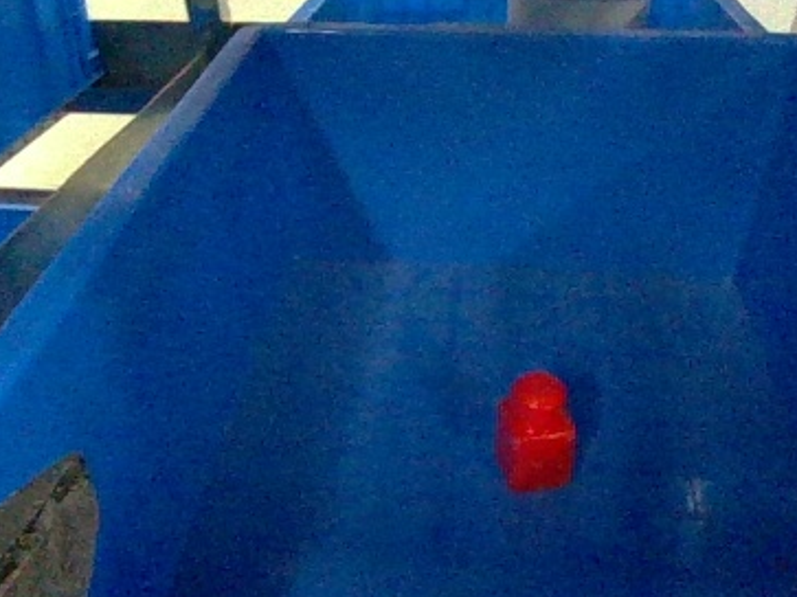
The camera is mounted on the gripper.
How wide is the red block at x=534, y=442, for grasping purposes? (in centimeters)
Probably around 3.8 centimeters.

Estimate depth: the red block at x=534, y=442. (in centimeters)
Looks like 43.0 centimeters.

